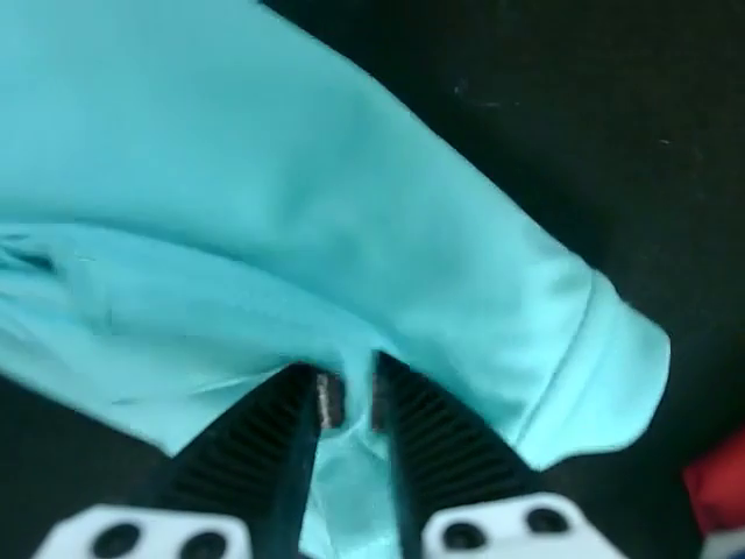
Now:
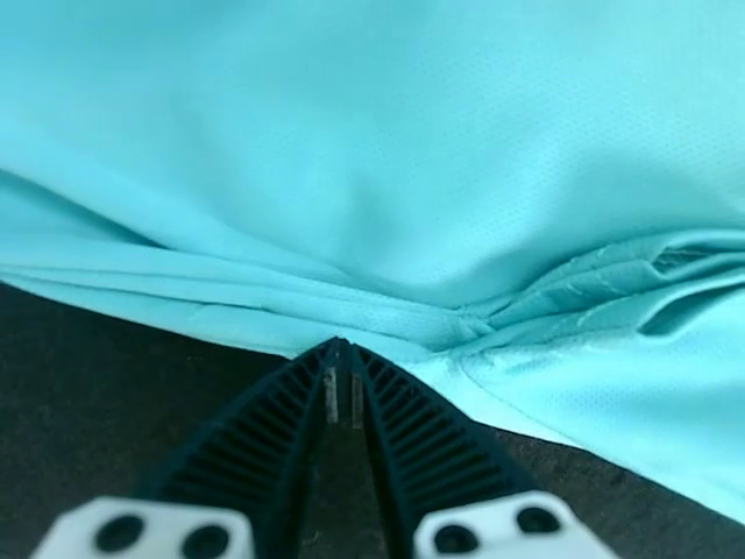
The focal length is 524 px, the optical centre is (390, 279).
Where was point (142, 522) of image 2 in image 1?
on the gripper
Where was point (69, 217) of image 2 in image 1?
out of view
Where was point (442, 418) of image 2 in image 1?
on the gripper
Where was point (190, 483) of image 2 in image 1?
on the gripper
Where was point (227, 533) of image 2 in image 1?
on the gripper
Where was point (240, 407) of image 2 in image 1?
on the gripper
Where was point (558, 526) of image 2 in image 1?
on the gripper
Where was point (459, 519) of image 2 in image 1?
on the gripper
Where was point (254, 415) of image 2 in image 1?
on the gripper
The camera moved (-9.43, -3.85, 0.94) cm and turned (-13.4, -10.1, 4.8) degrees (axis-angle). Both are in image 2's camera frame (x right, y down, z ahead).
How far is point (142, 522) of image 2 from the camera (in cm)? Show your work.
Match in image 1: it moves with the camera, so can't triangulate
Depth ~ 7.4 cm
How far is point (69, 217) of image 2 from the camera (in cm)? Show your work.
Match in image 1: out of view, so can't triangulate
Depth ~ 13.1 cm
